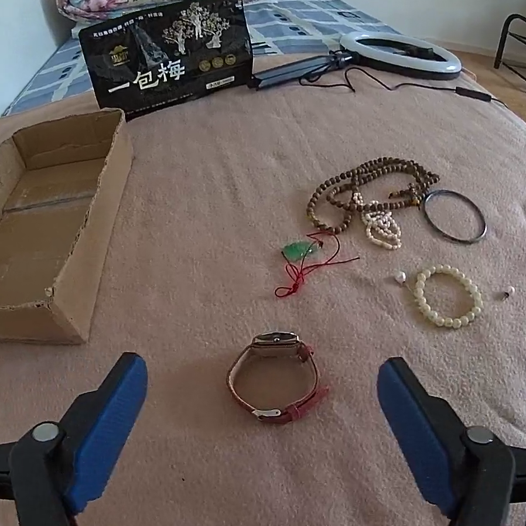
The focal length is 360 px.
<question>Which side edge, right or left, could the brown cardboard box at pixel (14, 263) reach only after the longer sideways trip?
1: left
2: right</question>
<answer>2</answer>
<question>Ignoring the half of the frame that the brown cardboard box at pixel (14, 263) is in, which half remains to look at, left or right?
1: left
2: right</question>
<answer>2</answer>
